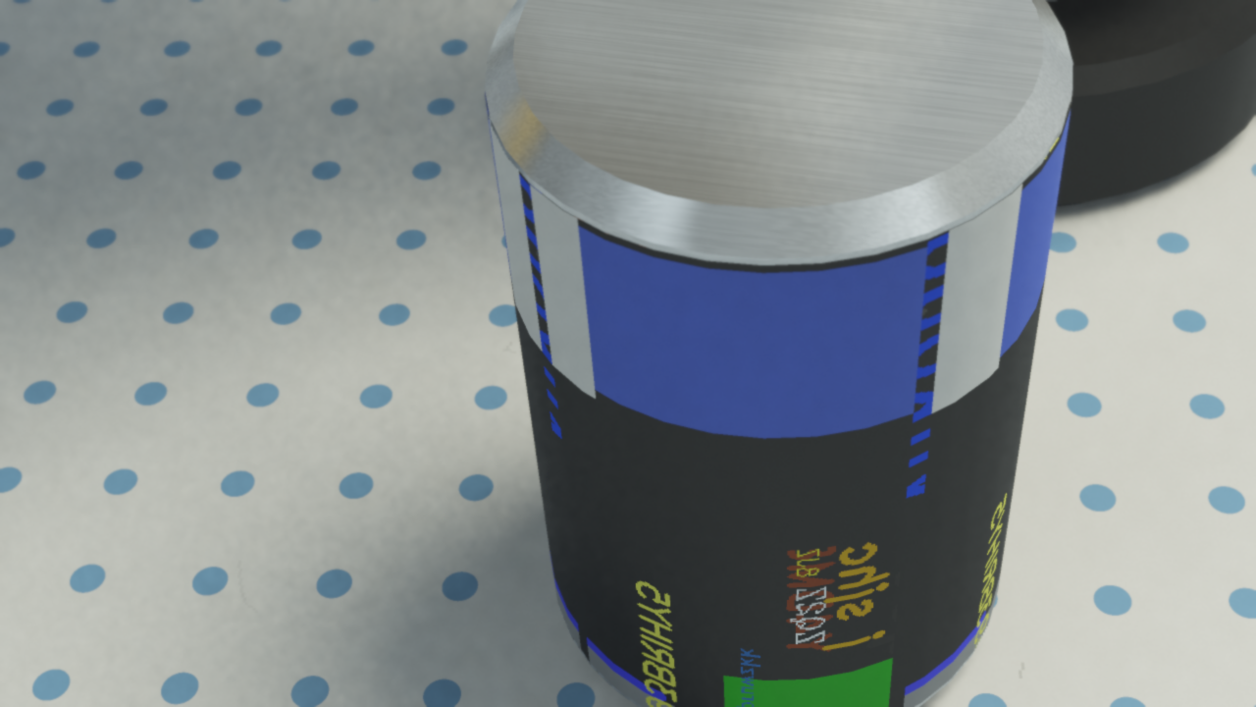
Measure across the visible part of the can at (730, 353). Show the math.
Real span ≈ 6.9 cm
Edges: (521, 353), (1033, 353)
Span in the image = 1033 - 521 = 512 px
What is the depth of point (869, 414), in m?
0.22
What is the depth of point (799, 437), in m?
0.22
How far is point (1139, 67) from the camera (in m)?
0.34
